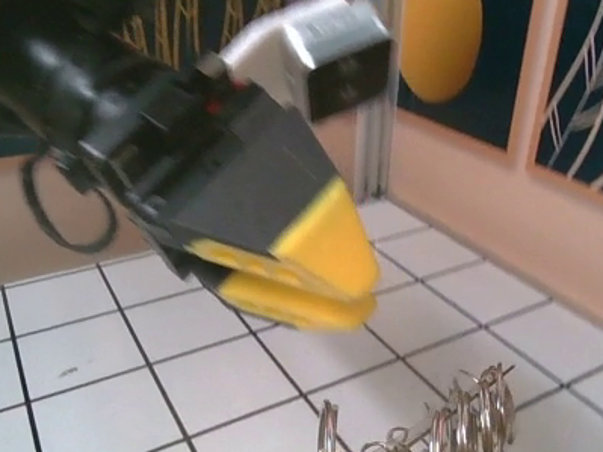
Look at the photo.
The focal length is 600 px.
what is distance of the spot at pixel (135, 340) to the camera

554 millimeters

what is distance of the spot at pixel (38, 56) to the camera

240 millimeters

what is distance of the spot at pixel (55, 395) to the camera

485 millimeters

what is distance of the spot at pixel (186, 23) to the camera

721 millimeters

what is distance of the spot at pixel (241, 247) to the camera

193 millimeters

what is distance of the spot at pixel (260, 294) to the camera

242 millimeters

